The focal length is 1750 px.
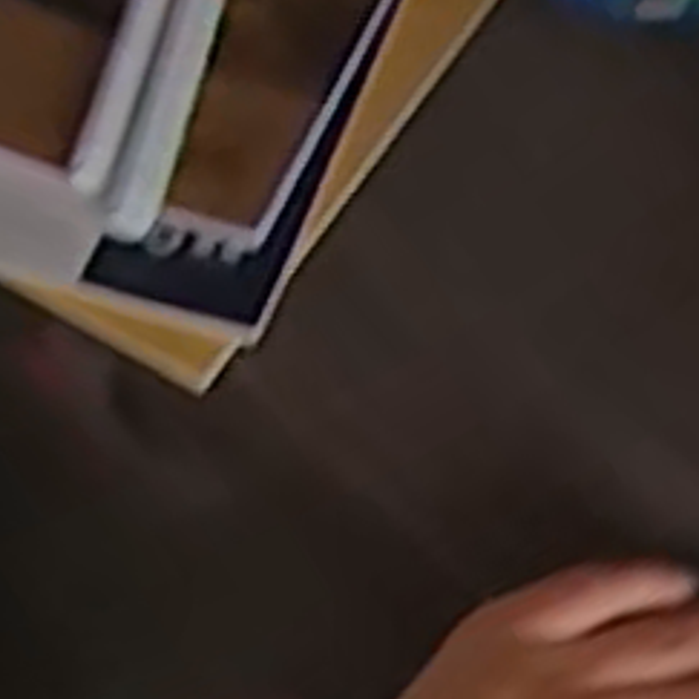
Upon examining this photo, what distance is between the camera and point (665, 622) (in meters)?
0.414

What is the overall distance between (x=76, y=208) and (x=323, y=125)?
7.3 cm

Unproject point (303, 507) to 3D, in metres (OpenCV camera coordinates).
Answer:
(-0.028, 0.095, 1.044)

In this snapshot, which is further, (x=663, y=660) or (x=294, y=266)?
(x=294, y=266)

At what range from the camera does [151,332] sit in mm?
466

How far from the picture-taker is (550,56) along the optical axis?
52.6cm

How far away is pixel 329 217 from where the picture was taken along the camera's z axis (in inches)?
19.36

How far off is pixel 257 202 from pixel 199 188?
1.8cm

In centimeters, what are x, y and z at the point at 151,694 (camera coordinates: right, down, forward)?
(-12.3, 21.2, 106.5)

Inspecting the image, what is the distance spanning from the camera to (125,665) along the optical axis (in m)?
1.071

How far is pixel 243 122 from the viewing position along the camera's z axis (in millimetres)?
492

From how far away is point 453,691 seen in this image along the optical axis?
1.386 ft

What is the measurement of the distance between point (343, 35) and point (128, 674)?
647 mm

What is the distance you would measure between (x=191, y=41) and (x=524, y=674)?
0.214 m

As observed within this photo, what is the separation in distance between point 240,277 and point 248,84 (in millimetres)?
60

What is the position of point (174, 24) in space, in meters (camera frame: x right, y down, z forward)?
(-0.050, -0.092, 0.513)

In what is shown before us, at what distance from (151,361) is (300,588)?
61.3cm

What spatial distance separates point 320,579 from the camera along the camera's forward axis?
41.64 inches

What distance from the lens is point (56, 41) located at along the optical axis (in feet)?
1.707
